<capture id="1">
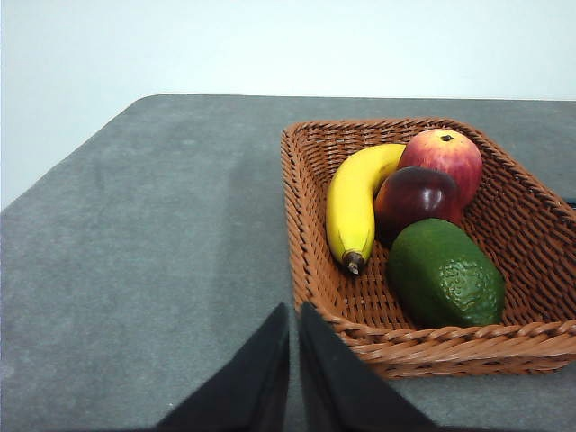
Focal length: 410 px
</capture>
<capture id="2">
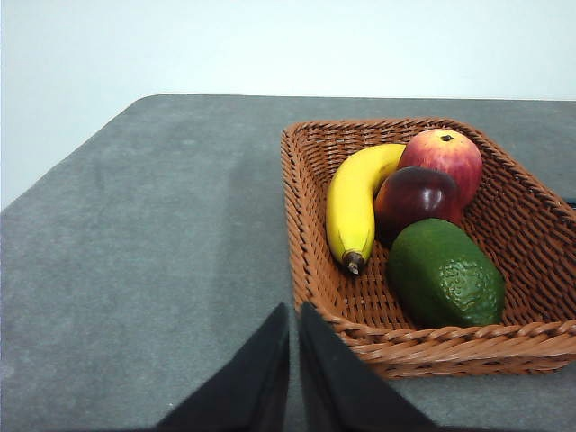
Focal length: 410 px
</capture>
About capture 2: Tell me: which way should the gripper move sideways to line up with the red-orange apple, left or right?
right
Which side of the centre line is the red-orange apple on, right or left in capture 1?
right
